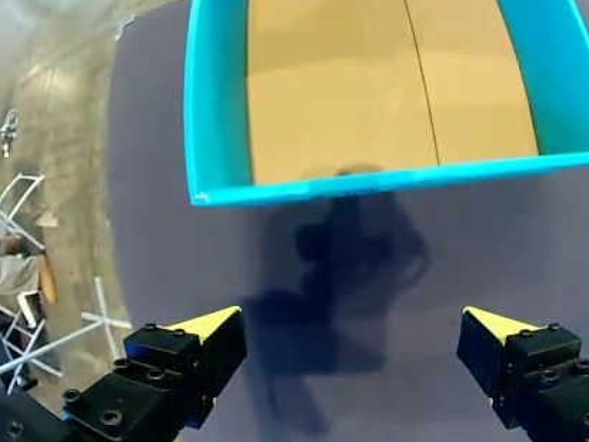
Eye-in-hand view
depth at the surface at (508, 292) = 0.30 meters
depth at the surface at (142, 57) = 0.37 meters
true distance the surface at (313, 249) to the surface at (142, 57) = 0.38 meters
